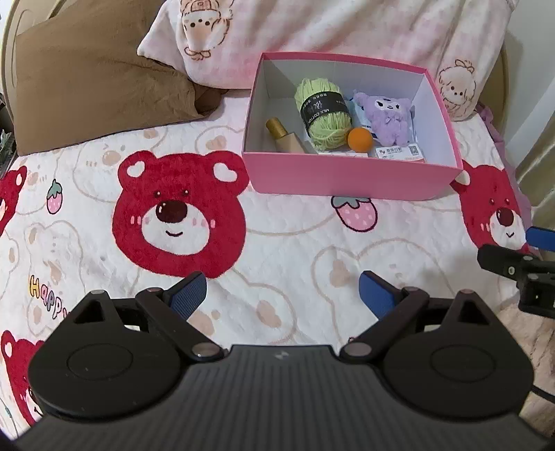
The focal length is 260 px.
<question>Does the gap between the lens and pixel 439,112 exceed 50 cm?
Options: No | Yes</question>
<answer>No</answer>
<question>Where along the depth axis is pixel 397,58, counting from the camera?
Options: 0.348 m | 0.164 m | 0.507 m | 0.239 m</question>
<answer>0.348 m</answer>
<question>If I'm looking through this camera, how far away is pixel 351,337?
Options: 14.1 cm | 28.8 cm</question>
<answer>28.8 cm</answer>
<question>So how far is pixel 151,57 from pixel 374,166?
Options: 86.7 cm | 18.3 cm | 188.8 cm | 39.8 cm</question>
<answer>39.8 cm</answer>
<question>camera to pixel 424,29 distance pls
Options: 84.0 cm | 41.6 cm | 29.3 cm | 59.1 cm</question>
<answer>29.3 cm</answer>
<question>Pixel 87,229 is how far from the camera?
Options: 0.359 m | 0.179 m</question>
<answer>0.359 m</answer>
